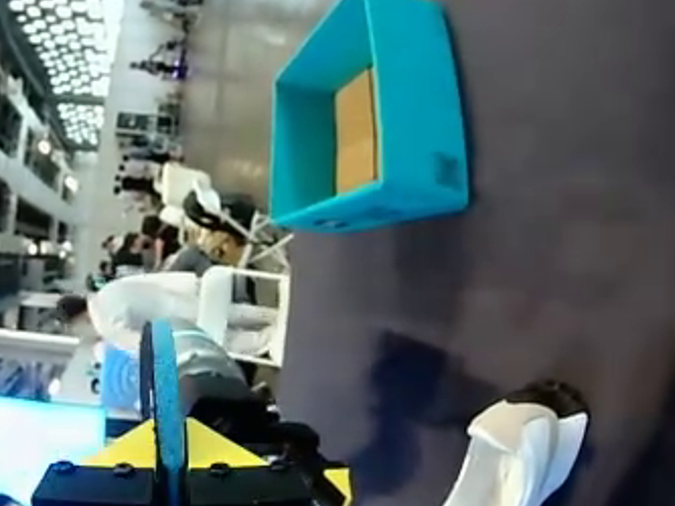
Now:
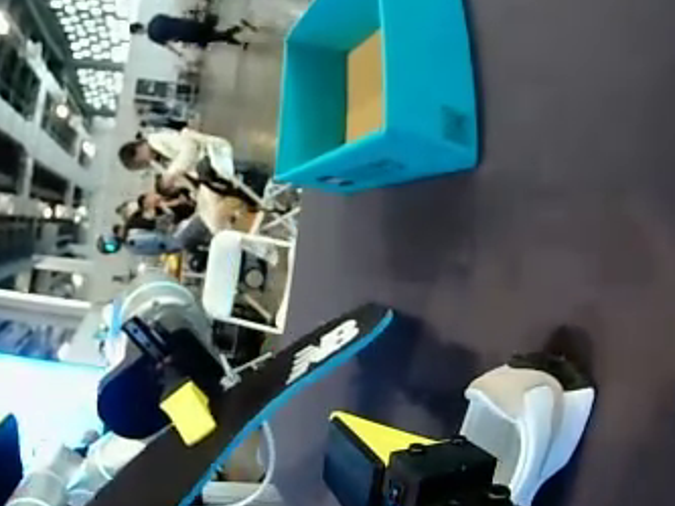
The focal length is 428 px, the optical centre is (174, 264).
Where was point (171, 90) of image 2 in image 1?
[152, 122]
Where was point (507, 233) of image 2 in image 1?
[500, 272]
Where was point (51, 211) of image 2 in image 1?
[36, 247]
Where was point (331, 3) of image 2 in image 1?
[320, 46]
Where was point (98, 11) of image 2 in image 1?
[77, 45]
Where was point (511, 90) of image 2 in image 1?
[501, 132]
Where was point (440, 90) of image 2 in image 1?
[432, 136]
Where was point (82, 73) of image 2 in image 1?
[62, 108]
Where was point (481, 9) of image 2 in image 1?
[469, 51]
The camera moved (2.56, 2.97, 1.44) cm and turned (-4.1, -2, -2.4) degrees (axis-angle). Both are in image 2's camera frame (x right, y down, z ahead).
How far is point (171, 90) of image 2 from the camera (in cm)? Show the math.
Same point in image 1: (152, 122)
Lens distortion: too large to triangulate
Depth ≈ 712.5 cm
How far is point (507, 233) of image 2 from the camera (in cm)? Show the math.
Same point in image 1: (500, 272)
Lens distortion: too large to triangulate
Depth ≈ 34.4 cm
